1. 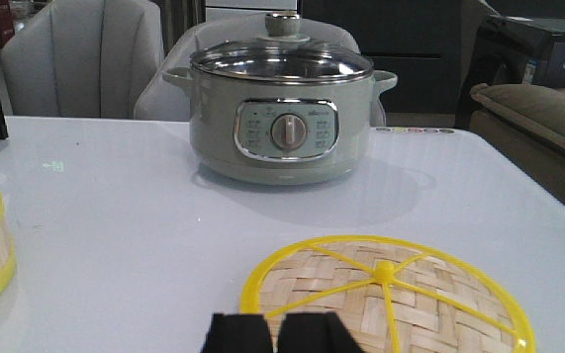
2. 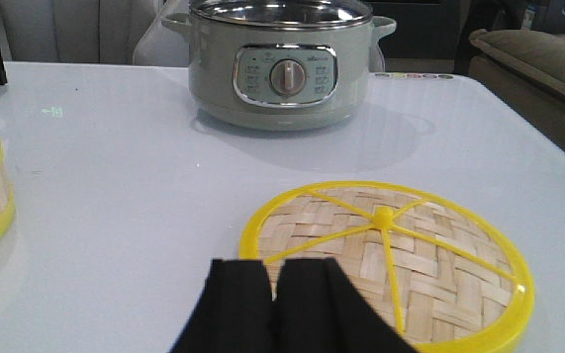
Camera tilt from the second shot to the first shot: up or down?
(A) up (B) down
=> (A)
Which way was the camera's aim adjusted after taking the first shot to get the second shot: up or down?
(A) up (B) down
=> (B)
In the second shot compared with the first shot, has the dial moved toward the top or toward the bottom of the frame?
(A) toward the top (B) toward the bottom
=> (A)
